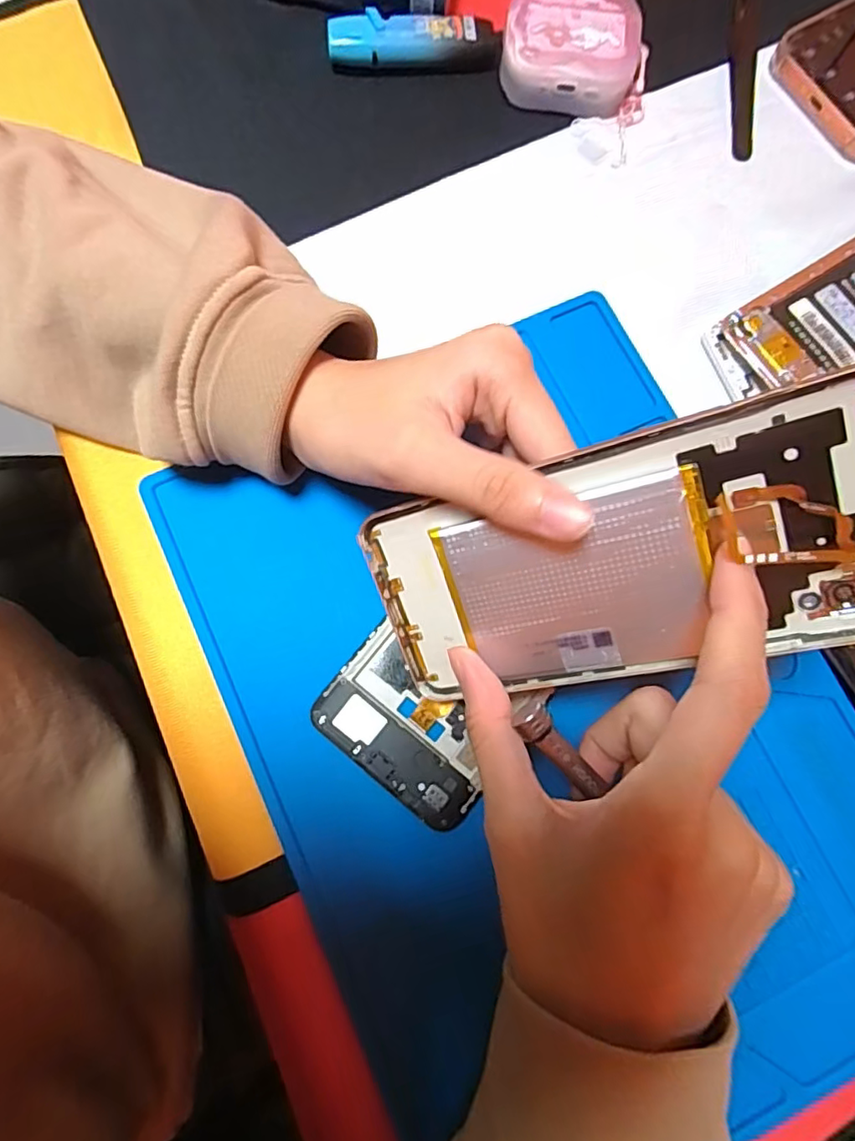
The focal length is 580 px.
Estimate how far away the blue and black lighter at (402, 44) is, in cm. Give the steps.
Endpoints: (326, 38), (500, 42)
Actual span ≈ 8.9 cm
Span in pixels = √((500 − 326)² + (42 − 38)²) = 174 px
Depth = focal length × actual span ÷ span in pixels = 580 × 8.9 ÷ 174 = 29.7 cm
